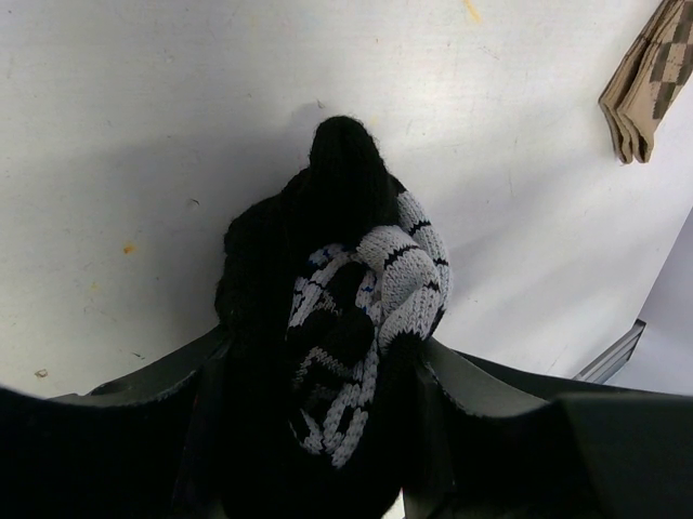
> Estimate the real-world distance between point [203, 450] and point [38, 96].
Best guess: 8.3cm.
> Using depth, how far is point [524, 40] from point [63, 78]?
Estimated: 17.1cm.
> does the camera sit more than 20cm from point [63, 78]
No
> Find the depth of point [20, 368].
11.4cm or so.
